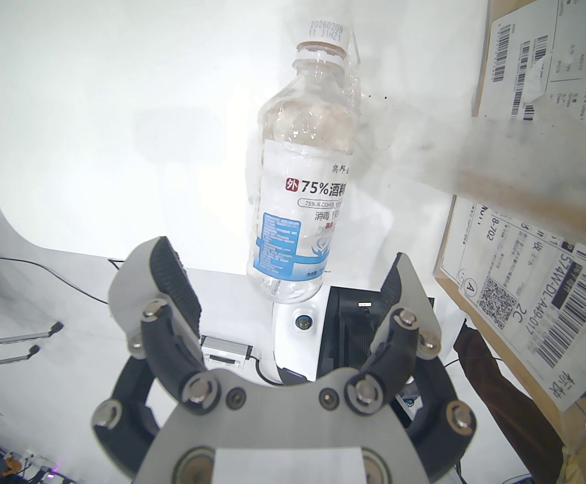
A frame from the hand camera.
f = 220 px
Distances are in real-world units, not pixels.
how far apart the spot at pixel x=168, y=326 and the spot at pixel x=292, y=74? Approximately 6.9 inches
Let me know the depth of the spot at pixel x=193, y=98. Approximately 6.5 inches
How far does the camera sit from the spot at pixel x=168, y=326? Approximately 2.9 inches
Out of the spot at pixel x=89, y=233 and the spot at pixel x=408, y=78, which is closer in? The spot at pixel x=408, y=78
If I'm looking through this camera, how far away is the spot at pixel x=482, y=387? Approximately 28.7 inches
